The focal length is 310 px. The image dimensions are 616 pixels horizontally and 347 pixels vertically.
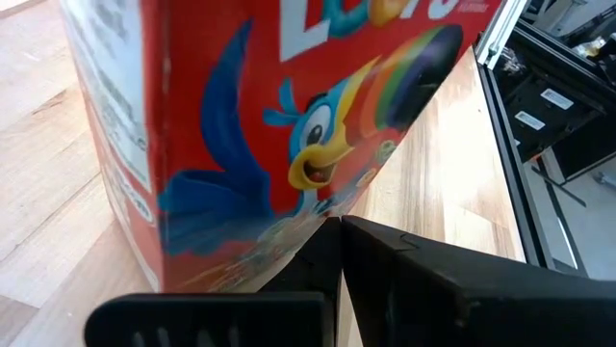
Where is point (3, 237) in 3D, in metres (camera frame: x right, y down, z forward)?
(-0.133, 0.026, 0.134)

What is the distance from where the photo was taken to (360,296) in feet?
0.251

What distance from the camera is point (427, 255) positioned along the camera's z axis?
6.6 centimetres

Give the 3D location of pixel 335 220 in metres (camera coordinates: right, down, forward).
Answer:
(0.008, 0.014, 0.099)

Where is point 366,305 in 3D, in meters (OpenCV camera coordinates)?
(0.013, 0.030, 0.072)

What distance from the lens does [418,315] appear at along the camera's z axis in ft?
0.140

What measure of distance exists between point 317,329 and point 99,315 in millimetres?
26

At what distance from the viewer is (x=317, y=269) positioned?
6.5 cm

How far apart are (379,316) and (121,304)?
0.046 m

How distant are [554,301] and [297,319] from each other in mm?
29

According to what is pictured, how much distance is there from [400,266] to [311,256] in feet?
0.066

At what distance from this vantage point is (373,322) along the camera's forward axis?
0.218 ft

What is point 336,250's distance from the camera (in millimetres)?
76

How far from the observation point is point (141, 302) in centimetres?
3.5

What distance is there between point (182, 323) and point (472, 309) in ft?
0.110

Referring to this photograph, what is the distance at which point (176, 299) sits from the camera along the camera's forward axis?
1.39 inches

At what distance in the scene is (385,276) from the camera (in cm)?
6.1
